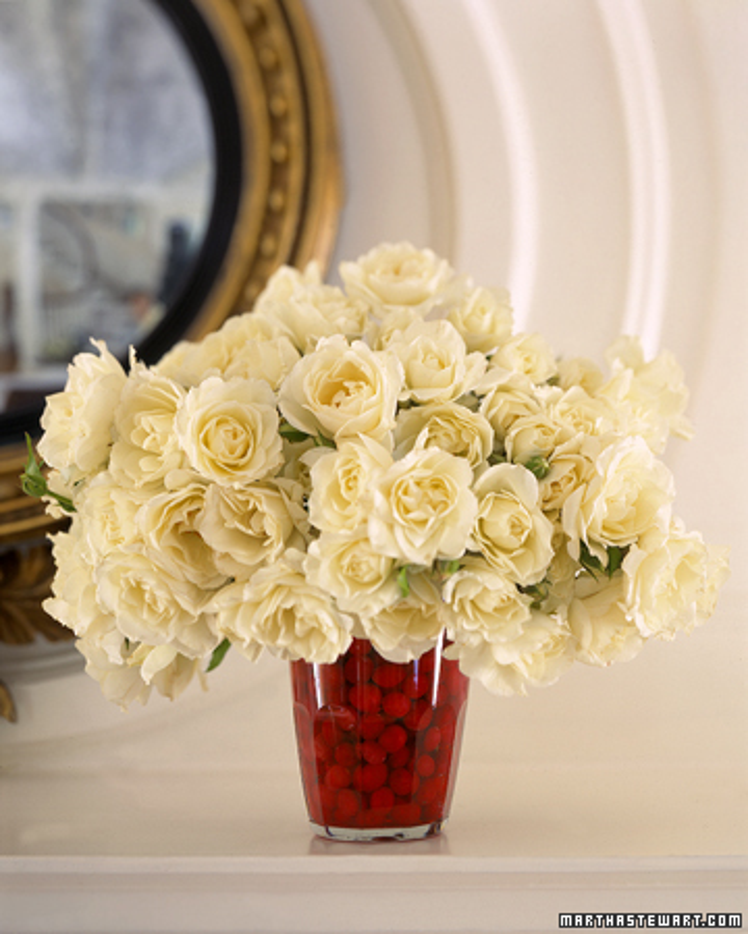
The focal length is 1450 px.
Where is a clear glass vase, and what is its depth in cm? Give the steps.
Pixel: (379, 742)
Endpoints: (370, 644), (372, 839)
Span in the image = sqrt((372 - 370)**2 + (839 - 644)**2) = 195 px
Real span ~ 10.2 cm
Depth = focal length * real span / span in the image = 1450 * 10.2 / 195 = 75.8 cm
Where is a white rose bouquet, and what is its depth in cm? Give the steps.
Pixel: (368, 492)
Endpoints: (25, 486), (668, 486)
Span in the image = 668 - 25 = 643 px
Real span ~ 30.7 cm
Depth = focal length * real span / span in the image = 1450 * 30.7 / 643 = 69.2 cm
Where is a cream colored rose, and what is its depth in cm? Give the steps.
Pixel: (82, 416)
Endpoints: (63, 480), (104, 345)
Span in the image = sqrt((104 - 63)**2 + (480 - 345)**2) = 141 px
Real span ~ 7.0 cm
Depth = focal length * real span / span in the image = 1450 * 7.0 / 141 = 72.0 cm
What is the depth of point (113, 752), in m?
0.979
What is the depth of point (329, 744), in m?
0.758
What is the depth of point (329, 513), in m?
0.663
